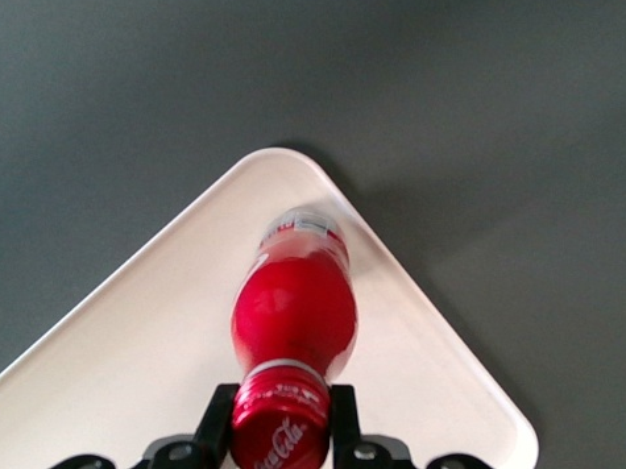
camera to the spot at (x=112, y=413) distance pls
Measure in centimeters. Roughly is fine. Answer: Around 33 cm.
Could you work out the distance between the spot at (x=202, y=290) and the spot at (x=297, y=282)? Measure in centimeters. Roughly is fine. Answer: Around 15 cm, point to point.
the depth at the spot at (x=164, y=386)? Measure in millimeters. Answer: 327 mm.
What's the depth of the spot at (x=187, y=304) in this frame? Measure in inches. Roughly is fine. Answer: It's roughly 12 in from the lens.
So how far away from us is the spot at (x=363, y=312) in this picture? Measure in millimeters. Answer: It's roughly 306 mm from the lens.
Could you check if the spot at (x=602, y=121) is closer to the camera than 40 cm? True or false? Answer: True
